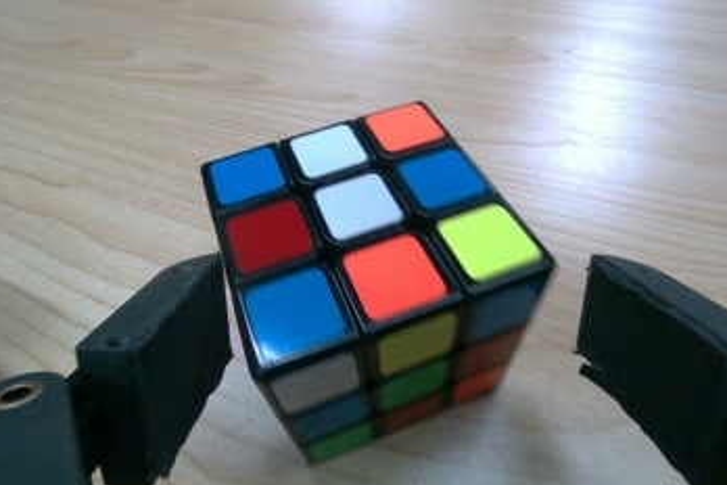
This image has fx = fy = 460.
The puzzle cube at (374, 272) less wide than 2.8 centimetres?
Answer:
Nope.
